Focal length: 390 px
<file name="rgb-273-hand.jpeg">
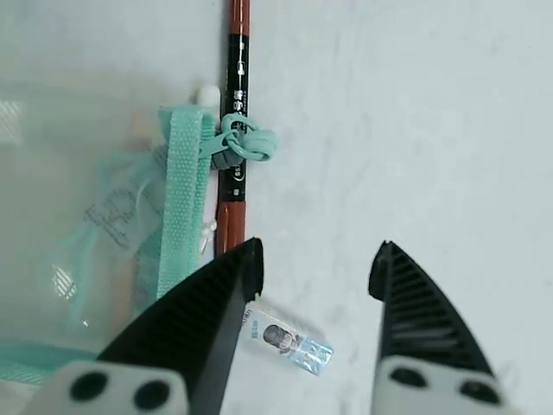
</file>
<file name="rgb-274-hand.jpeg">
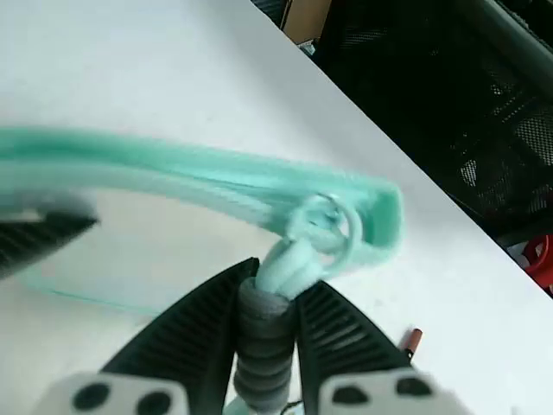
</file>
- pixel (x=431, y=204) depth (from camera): 451 mm
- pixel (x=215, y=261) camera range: 319 mm
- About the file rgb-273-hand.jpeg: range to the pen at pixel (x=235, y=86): 178 mm
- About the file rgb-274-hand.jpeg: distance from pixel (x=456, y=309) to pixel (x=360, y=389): 366 mm
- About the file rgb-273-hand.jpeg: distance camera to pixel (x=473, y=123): 197 mm
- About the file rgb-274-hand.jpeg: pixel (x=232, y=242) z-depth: 332 mm
